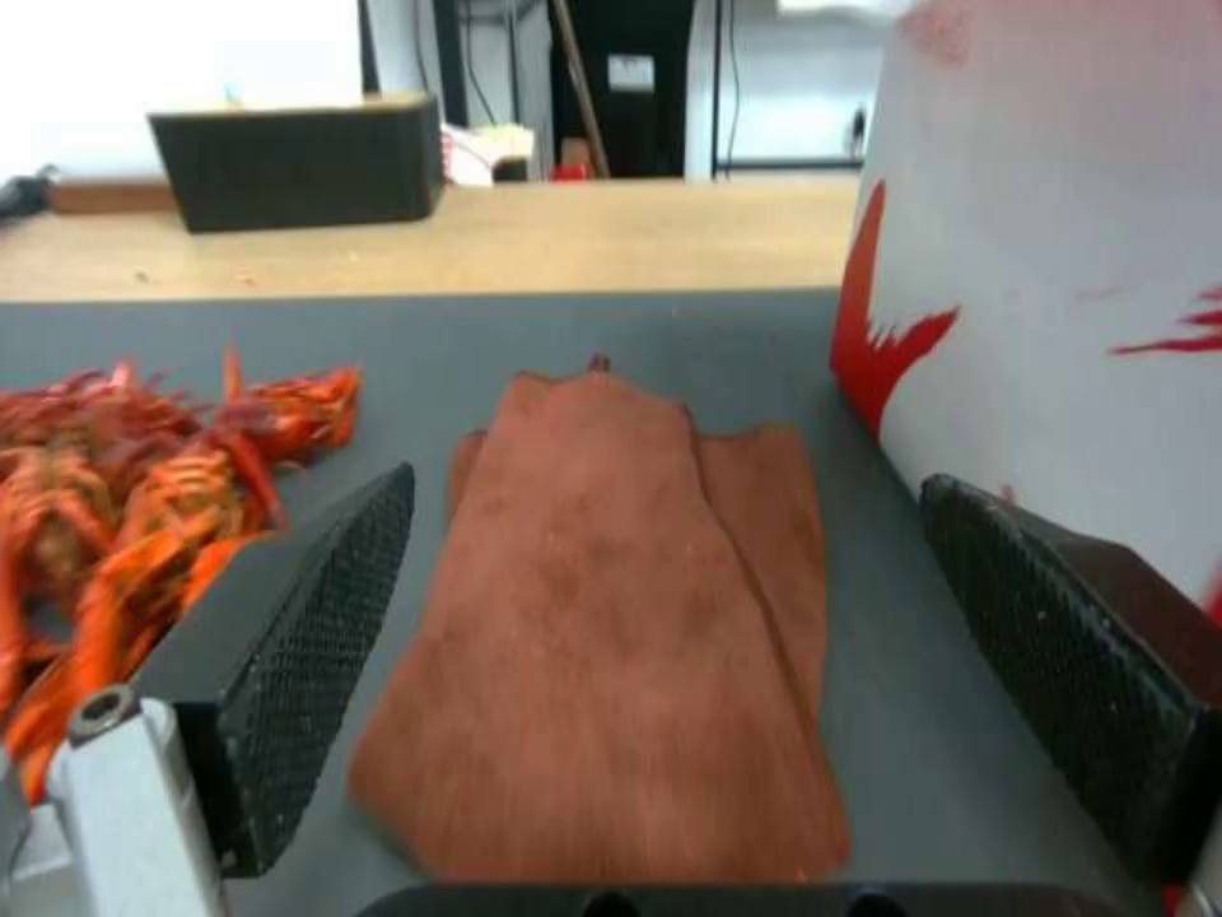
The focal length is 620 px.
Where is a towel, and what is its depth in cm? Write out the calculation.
Pixel: (625, 611)
Edge pixels: (421, 620), (826, 622)
Apparent span = √((826 - 421)² + (622 - 620)²) = 405 px
Physical span ≈ 14.3 cm
Depth = focal length × physical span / apparent span = 620 × 14.3 / 405 = 21.9 cm
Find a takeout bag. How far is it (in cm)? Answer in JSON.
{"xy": [1055, 293], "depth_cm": 18.7}
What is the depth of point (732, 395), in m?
0.357
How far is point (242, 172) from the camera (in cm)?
56.0
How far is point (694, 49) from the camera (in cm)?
244.3
